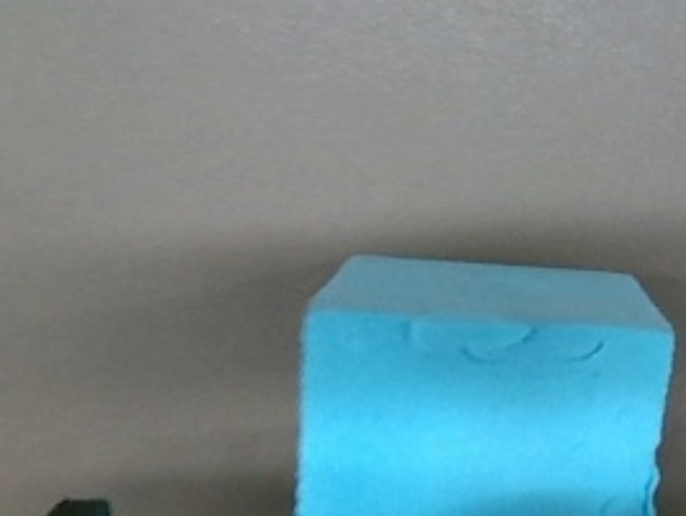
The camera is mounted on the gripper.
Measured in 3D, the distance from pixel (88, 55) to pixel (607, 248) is 12.1 cm.
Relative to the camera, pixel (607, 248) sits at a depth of 21.4 cm.
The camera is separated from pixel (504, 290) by 19.1 cm.
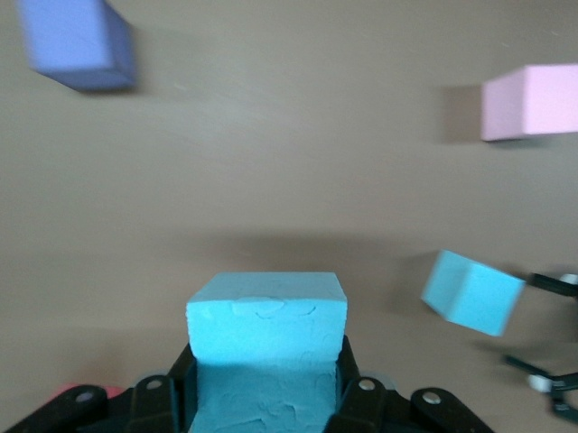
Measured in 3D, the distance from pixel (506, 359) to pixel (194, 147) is 42.7 cm.
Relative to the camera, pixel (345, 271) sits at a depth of 39.0 cm.
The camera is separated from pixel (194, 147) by 35.5 cm.
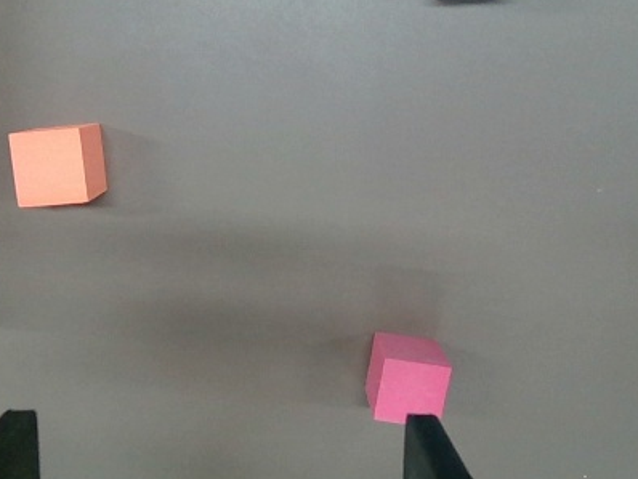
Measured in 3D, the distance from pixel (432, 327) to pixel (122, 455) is 33.0 cm.
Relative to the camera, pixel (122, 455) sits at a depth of 62.0 cm.
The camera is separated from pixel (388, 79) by 54.6 cm.
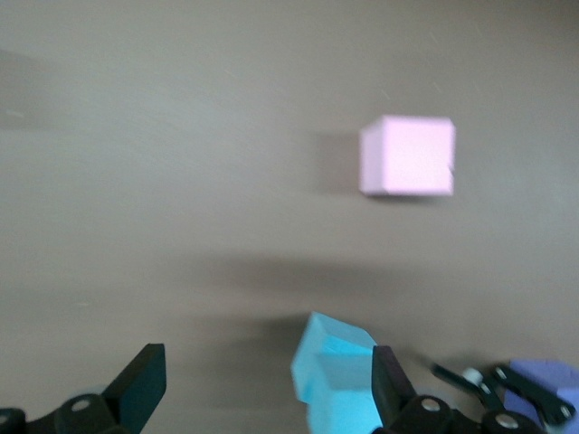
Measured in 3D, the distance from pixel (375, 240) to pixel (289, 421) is 21.0 cm.
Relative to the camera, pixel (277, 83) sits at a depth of 33.6 cm.
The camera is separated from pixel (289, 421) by 36.5 cm.
